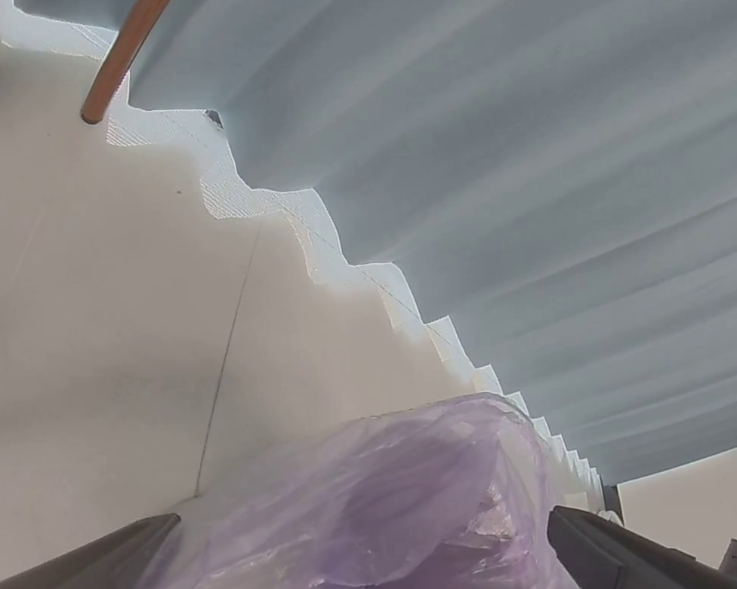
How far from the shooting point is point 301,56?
42.4 centimetres

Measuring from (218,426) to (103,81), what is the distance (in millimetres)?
381

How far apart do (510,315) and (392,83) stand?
0.545 meters

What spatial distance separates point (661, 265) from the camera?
638 millimetres

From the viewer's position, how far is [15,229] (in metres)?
0.268

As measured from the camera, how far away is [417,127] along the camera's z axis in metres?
0.516

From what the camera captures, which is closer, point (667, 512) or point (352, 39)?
point (352, 39)

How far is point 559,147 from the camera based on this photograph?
0.449 metres

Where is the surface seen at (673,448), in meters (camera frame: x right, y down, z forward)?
(1.329, 0.638, 1.351)

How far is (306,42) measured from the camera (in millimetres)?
418

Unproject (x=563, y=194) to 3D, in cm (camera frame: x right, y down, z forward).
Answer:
(31.4, -16.4, 59.0)

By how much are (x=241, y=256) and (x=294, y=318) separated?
10.9cm

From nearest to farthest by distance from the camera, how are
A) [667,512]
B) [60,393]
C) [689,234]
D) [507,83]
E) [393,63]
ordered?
1. [60,393]
2. [393,63]
3. [507,83]
4. [689,234]
5. [667,512]

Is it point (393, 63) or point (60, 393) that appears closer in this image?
point (60, 393)

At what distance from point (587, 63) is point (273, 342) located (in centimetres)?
52.7

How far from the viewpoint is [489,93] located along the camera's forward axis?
1.535 ft

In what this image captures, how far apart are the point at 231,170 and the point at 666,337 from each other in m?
0.966

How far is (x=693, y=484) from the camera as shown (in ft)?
4.859

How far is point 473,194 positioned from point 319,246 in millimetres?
260

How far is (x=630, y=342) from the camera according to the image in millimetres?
812

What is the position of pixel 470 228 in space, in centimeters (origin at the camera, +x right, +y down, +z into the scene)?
(17.3, -11.3, 64.9)

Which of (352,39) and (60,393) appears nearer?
(60,393)

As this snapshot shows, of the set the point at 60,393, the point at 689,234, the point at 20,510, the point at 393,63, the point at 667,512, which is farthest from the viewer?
the point at 667,512
